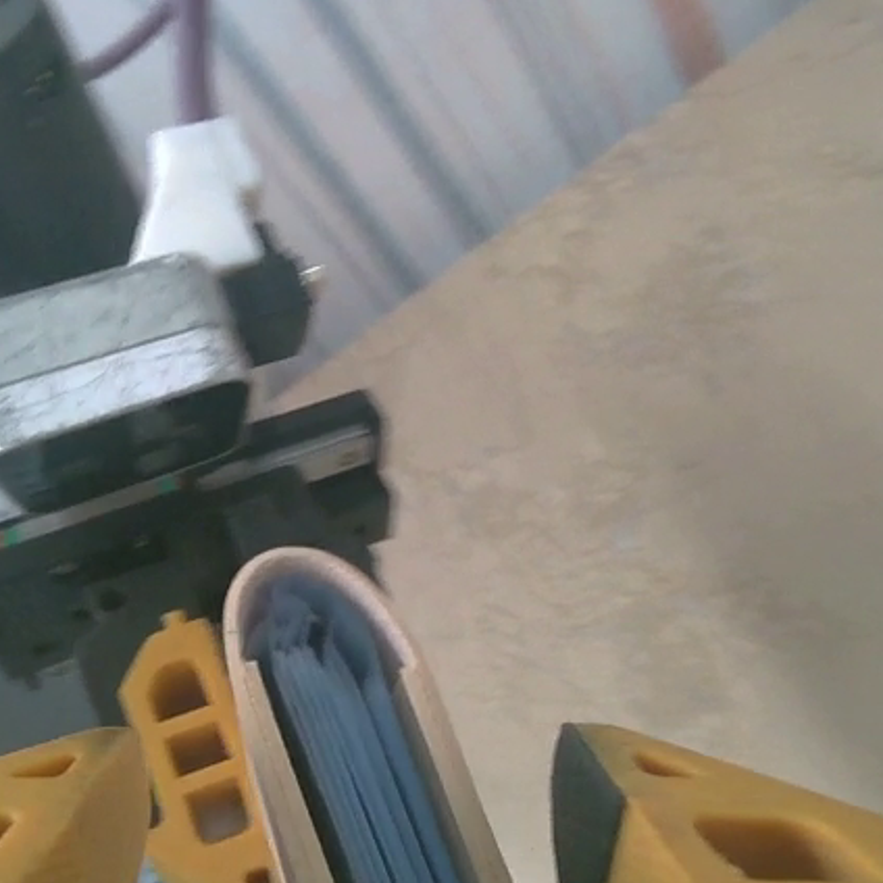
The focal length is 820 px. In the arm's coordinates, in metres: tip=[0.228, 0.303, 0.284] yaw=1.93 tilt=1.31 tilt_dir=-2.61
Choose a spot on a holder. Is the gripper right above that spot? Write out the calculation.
Holder: at (292, 598)
Going straight down, the gripper lands at: (355, 763)
Error right in the image: about -0.005 m
Error up in the image: about 0.021 m
Image right, in the arm's axes = (cos(yaw), sin(yaw)) = (cos(1.93), sin(1.93)) = (-0.352, 0.936)
Image up, in the arm's axes = (-sin(yaw), cos(yaw)) = (-0.936, -0.352)
Move = error right * image right + error up * image up = -0.005 * (-0.352, 0.936) + 0.021 * (-0.936, -0.352) = (-0.018, -0.012) m
Goal = tip + move = (0.228, 0.303) + (-0.018, -0.012) = (0.210, 0.291) m
Distance to move = sqrt((-0.018)^2 + (-0.012)^2) = 0.022 m
Lined up (within 0.02 m)? 0.022 >= 0.02, so no
